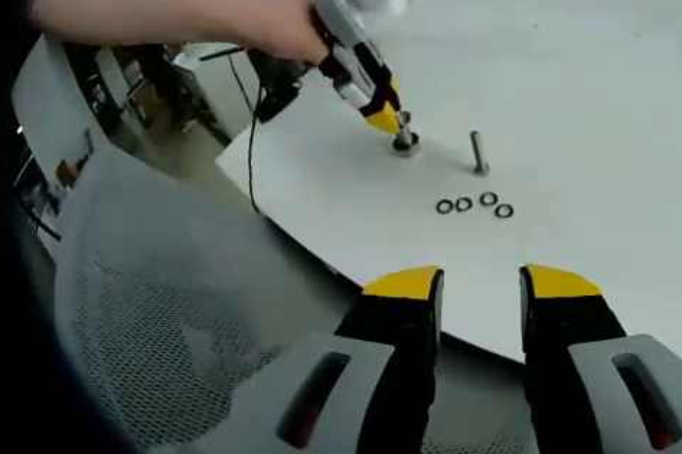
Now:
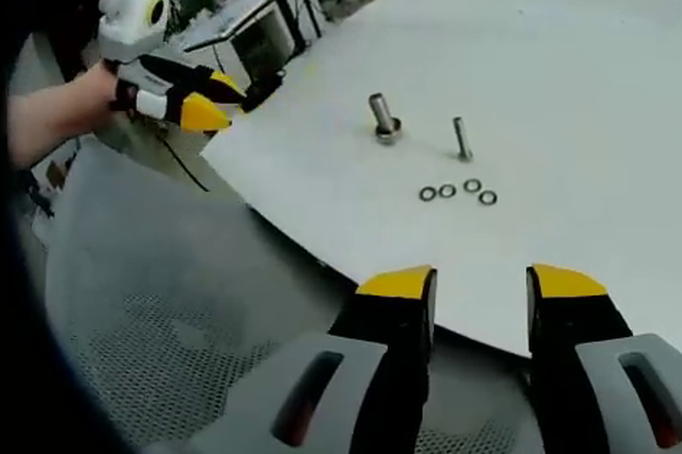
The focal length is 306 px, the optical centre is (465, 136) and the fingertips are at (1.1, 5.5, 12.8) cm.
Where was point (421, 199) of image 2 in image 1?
[438, 212]
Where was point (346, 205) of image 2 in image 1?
[362, 216]
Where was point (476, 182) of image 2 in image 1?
[492, 195]
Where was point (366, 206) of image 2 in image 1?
[383, 218]
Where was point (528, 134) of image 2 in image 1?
[544, 148]
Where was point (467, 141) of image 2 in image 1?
[484, 155]
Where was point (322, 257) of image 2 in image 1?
[333, 265]
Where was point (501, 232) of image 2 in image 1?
[516, 245]
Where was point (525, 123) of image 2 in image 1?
[541, 136]
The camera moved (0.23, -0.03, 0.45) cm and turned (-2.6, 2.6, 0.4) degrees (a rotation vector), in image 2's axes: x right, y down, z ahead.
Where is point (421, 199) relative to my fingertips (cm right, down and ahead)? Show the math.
Same point in image 1: (438, 212)
Lens distortion: small
Corrected for the turn = (438, 212) rotated by (2.6, -2.6, -0.4) degrees = (425, 198)
Shift in x = 425 − 421 = 4 px, too small to triangulate
Estimated depth ≈ 32.0 cm
Right of the camera ≈ -4.7 cm
Down from the camera ≈ 6.8 cm
Offset = (right, down, depth) − fingertips = (-4.7, 6.8, 32.0) − (1.1, 5.5, 12.8) = (-5.8, 1.3, 19.2) cm
Is that point where the fingertips would close? no
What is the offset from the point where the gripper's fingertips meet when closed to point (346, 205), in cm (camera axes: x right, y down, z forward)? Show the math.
Same point in image 1: (362, 216)
Lens distortion: small
Corrected for the turn = (362, 216) rotated by (2.6, -2.6, -0.4) degrees = (348, 203)
Shift in x = 348 − 346 = 2 px, too small to triangulate
Estimated depth ≈ 32.6 cm
Right of the camera ≈ -13.6 cm
Down from the camera ≈ 7.9 cm
Offset = (right, down, depth) − fingertips = (-13.6, 7.9, 32.6) − (1.1, 5.5, 12.8) = (-14.7, 2.4, 19.8) cm
Is that point where the fingertips would close? no
